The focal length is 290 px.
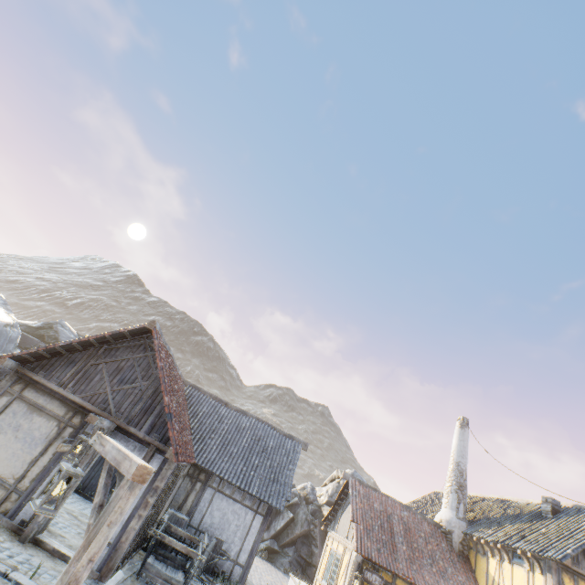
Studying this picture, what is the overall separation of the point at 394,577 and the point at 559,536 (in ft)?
23.5

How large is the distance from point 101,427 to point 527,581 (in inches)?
691

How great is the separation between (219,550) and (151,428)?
694cm

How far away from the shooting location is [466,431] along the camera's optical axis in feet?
61.4

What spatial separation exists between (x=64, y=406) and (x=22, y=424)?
3.45ft

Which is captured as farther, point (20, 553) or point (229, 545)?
point (229, 545)

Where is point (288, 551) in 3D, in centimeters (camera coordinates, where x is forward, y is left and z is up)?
(1927, 27, -1707)

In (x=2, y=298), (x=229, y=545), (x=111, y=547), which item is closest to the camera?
(x=111, y=547)

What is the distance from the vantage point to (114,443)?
4.13 m

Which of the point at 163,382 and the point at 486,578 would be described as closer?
the point at 163,382

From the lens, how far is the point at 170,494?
11000 millimetres

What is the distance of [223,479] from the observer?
12.5 metres

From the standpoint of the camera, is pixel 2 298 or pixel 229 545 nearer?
pixel 229 545

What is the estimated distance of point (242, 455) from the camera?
13781 millimetres

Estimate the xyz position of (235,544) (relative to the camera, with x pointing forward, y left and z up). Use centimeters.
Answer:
(1215, 237, -1046)

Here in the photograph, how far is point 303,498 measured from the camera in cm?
2214

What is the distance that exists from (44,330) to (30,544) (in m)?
23.5

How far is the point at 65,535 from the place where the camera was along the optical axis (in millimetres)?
8531

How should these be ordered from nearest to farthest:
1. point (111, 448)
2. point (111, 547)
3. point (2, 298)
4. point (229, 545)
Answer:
point (111, 448) → point (111, 547) → point (229, 545) → point (2, 298)

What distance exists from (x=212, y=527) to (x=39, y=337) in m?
22.6

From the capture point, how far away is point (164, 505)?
1117cm

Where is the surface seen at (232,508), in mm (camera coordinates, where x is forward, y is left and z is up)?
(12719, 2603, -9400)

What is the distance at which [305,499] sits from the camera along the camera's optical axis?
22.3m
